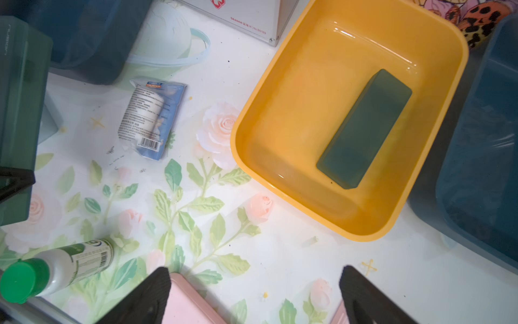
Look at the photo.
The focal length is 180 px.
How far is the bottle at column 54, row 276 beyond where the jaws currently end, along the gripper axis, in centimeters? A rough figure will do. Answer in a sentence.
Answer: The fingertips would draw even with the bottle at column 54, row 276 after a forward move of 7 cm.
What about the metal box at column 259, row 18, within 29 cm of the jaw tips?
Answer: No.
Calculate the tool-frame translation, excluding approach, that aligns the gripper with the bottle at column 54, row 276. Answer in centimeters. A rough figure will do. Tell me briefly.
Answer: It's 24 cm to the left and 11 cm down.
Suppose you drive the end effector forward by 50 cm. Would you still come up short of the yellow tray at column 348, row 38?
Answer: No.
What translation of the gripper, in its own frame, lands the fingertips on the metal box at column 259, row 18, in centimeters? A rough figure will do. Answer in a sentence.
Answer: Move 1 cm to the right, 17 cm up and 33 cm forward.
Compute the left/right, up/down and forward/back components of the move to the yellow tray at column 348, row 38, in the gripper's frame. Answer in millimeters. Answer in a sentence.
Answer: You'd move 177 mm to the right, 141 mm up and 354 mm forward.
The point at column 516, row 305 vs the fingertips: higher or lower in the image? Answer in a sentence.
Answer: In the image, the point at column 516, row 305 appears lower than the fingertips.
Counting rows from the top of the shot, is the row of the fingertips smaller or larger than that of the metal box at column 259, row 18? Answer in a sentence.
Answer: The row number is larger for the fingertips.
